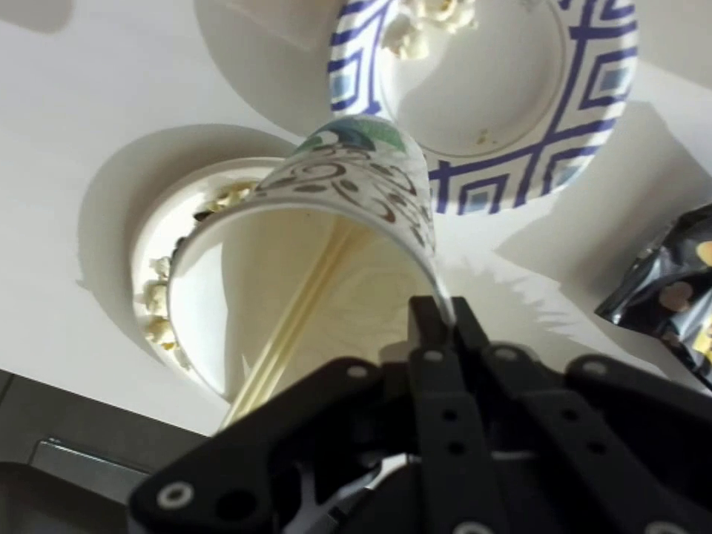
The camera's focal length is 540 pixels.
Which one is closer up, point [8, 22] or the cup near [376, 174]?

Going with the cup near [376, 174].

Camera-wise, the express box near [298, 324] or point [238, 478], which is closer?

I can't spot any express box.

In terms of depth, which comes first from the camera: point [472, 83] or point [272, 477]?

The nearer one is point [272, 477].

